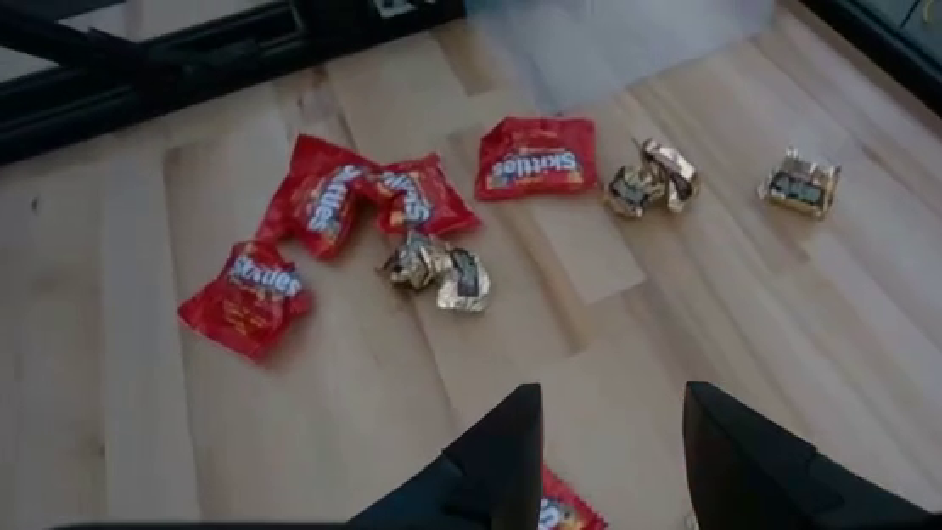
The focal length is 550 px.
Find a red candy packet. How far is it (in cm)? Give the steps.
Pixel: (243, 308)
Opposite edges: (214, 339), (285, 262)
Size in the image = sqrt((285 - 214)^2 + (339 - 262)^2) = 105 px
Actual size ≈ 6.2 cm
Distance = focal length * actual size / size in the image = 550 * 6.2 / 105 = 32.5 cm
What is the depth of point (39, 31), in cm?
36.7
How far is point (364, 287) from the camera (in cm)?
34.4
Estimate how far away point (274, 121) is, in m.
0.426
